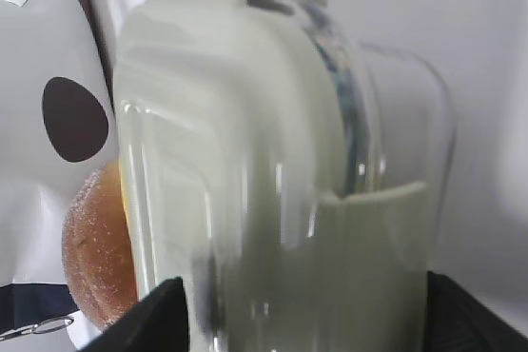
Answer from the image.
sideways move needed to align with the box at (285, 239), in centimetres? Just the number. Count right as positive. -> -0.3
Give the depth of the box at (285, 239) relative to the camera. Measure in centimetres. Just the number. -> 9.3
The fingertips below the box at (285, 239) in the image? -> yes
